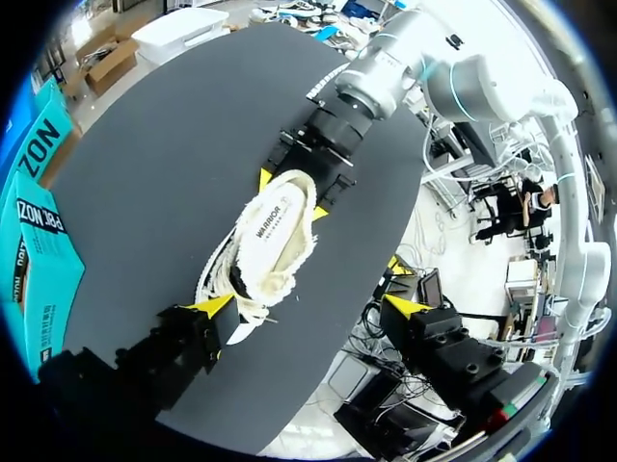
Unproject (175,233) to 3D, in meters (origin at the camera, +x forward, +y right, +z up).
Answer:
(0.254, -0.198, -0.010)

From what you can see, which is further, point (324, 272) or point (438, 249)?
point (438, 249)

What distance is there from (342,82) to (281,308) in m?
0.34

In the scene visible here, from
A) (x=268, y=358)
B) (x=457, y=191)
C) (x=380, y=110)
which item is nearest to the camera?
(x=380, y=110)

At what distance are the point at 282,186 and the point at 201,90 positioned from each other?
283mm

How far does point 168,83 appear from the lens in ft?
0.90

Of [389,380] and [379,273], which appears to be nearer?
[379,273]

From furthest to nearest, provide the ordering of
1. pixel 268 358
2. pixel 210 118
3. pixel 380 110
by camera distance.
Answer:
pixel 210 118
pixel 268 358
pixel 380 110

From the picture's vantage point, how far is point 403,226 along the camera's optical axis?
40.2cm

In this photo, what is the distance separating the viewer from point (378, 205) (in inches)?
15.20

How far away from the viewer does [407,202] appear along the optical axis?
419 mm

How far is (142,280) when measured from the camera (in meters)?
0.22

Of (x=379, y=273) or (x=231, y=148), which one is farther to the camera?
(x=379, y=273)

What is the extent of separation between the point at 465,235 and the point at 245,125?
7.564 feet

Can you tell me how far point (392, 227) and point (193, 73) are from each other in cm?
55.4

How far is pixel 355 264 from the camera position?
34.5cm

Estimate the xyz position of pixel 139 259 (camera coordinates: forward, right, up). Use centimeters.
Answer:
(22.4, -25.8, -5.0)

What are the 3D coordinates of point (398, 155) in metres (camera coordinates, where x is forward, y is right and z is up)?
(0.440, 0.212, 0.172)

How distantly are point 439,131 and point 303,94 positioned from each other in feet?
6.71

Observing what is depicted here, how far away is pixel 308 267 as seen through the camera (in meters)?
0.31

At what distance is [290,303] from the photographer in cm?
29.5

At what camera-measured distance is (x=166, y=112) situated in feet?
0.89

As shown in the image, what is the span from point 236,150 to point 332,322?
32.8cm
